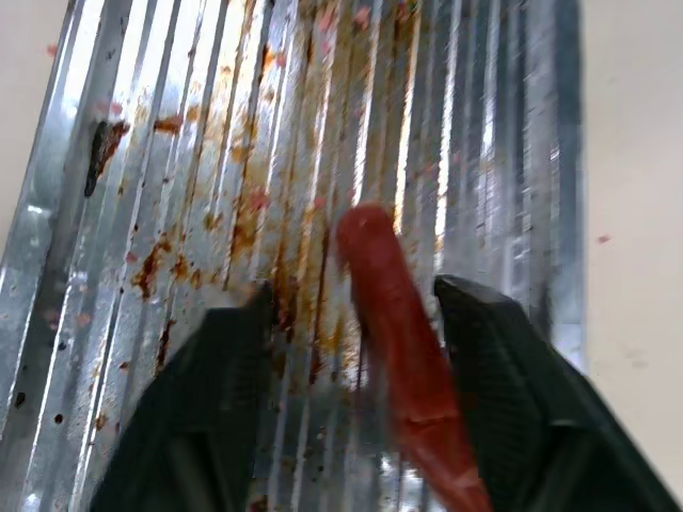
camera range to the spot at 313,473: 4.1 inches
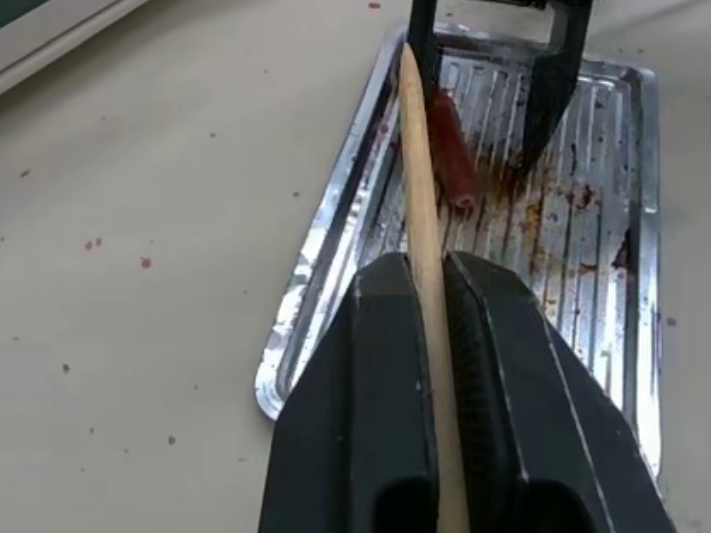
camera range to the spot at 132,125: 13.3 inches
